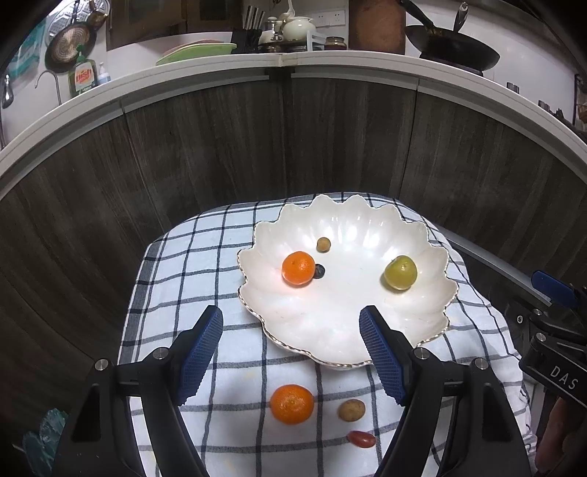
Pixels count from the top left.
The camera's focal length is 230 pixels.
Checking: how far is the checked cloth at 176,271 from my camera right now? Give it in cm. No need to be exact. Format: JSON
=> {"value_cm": 34}
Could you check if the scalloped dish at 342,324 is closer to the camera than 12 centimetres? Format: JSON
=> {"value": false}
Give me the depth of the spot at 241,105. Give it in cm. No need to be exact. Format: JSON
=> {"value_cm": 48}
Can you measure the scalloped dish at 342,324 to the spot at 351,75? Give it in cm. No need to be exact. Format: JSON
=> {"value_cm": 53}
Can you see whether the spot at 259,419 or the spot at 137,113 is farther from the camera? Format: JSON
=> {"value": "spot at 137,113"}
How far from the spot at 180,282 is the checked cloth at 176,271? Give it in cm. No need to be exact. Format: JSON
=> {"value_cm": 3}
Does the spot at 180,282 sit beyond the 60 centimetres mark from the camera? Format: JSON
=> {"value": false}
